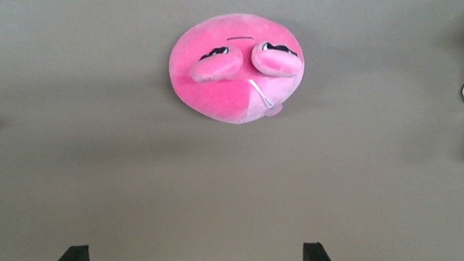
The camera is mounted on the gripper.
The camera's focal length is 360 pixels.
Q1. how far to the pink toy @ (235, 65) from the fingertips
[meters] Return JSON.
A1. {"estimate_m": 0.264}

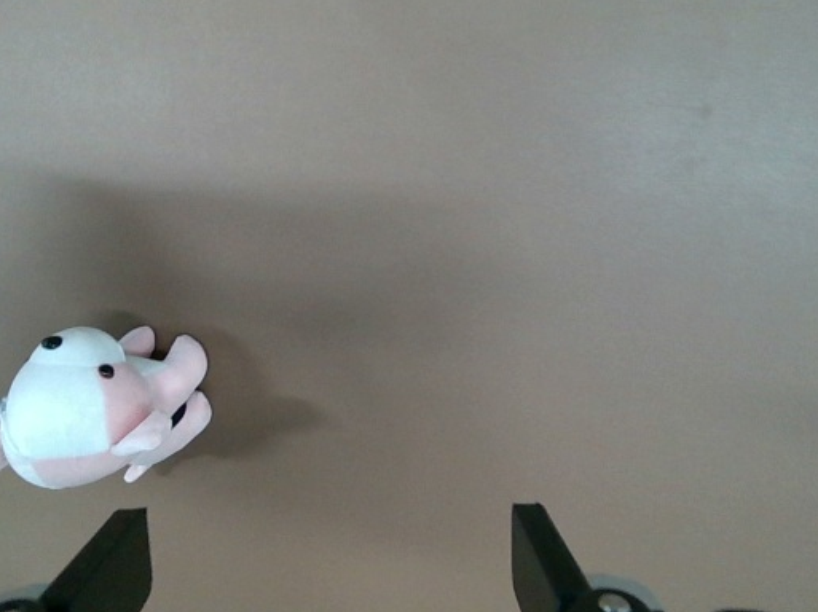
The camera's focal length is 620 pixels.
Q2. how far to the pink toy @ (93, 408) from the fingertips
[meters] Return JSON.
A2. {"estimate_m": 0.324}

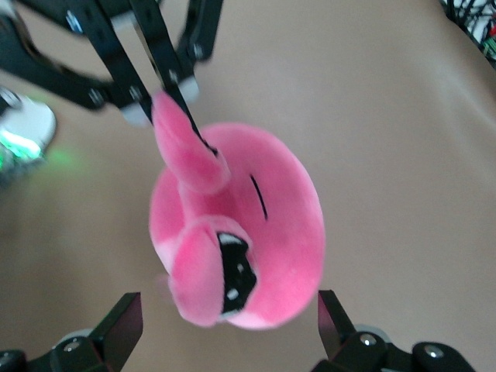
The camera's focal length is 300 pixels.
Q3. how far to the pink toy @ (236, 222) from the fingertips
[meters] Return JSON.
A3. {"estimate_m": 0.049}

